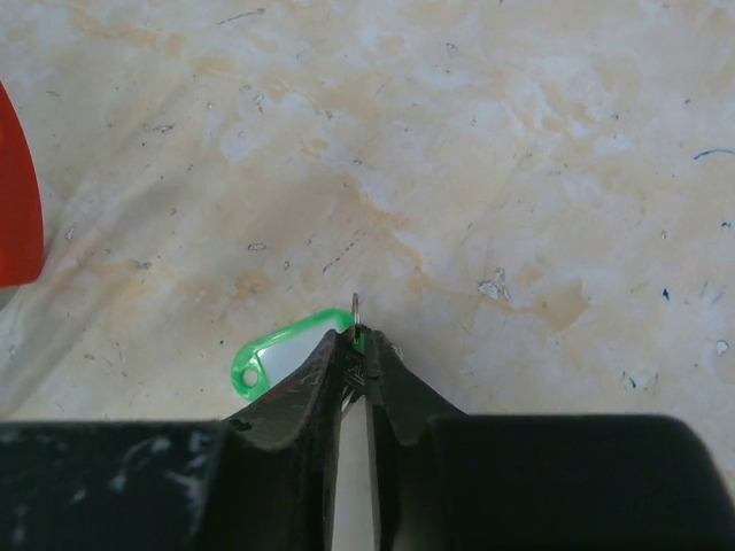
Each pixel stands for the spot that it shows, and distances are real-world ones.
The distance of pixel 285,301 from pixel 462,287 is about 0.064 metres.
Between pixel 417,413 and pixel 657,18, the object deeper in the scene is pixel 657,18.
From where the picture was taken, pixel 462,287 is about 0.162 metres away.
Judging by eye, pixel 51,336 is 0.162 metres from the camera.
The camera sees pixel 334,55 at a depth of 0.176 metres.
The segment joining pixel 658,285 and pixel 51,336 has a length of 0.221 metres.
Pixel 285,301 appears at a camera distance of 0.162 metres.
